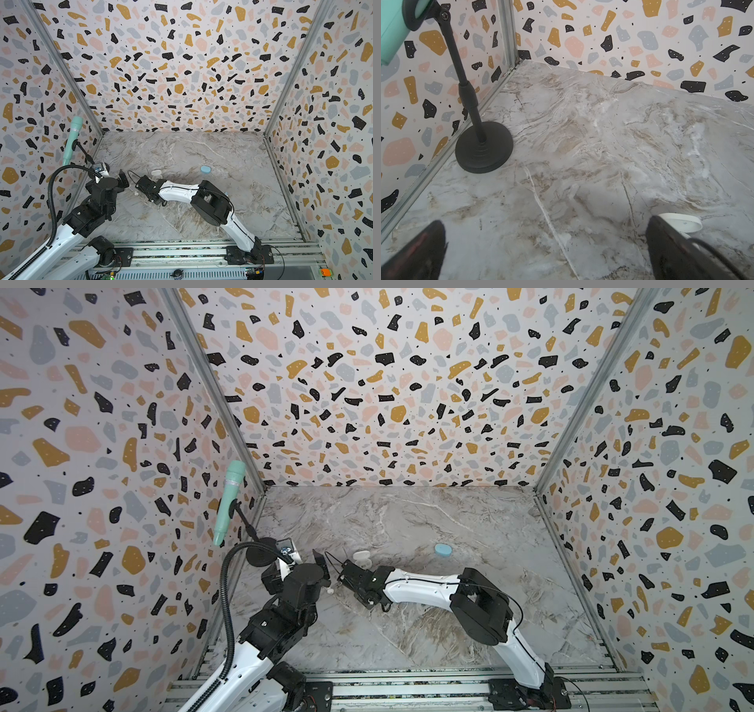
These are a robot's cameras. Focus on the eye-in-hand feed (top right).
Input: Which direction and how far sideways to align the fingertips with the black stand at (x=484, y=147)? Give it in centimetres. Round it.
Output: 12 centimetres left
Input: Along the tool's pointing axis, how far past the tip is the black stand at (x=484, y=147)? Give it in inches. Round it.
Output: 10 inches
